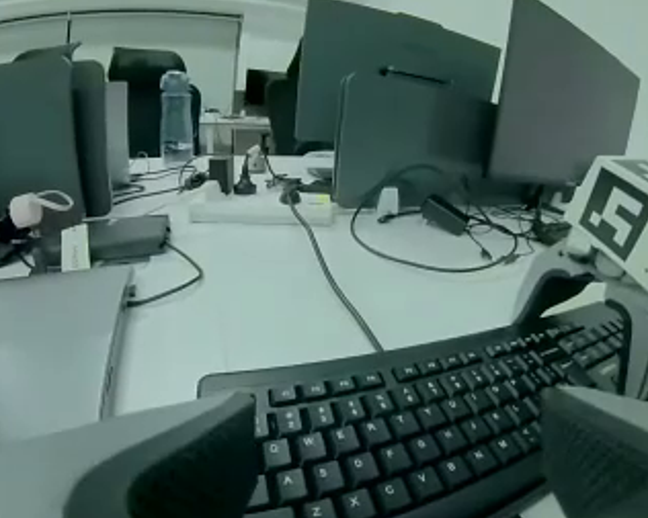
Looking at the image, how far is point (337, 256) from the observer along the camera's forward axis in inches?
16.97

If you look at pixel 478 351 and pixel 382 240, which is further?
pixel 382 240

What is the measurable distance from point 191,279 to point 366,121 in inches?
14.36

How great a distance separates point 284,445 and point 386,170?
49.3 cm

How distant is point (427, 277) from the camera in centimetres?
39.0

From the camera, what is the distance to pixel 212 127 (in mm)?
2622

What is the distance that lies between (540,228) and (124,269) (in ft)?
2.20

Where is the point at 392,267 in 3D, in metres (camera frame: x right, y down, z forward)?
(0.092, 0.012, 0.413)

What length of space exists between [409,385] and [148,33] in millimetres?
3766

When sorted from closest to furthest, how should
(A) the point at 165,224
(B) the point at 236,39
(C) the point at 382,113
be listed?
(A) the point at 165,224 < (C) the point at 382,113 < (B) the point at 236,39

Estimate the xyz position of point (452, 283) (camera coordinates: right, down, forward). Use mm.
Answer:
(164, 33, 376)

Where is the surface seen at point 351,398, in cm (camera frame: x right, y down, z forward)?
(1.5, 9.0, 19.3)

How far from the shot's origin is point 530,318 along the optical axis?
26.7 centimetres

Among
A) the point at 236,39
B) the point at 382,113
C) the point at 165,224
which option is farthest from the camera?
the point at 236,39

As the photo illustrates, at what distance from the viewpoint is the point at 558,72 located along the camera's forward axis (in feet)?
1.46

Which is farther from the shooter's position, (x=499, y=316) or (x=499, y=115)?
(x=499, y=115)

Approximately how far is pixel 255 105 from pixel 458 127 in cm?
300.9

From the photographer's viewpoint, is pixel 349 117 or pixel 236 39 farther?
pixel 236 39

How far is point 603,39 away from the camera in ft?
2.37

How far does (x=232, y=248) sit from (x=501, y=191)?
0.63m

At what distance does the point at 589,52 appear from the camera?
0.44 m

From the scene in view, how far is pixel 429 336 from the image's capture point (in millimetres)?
286

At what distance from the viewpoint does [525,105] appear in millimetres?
458
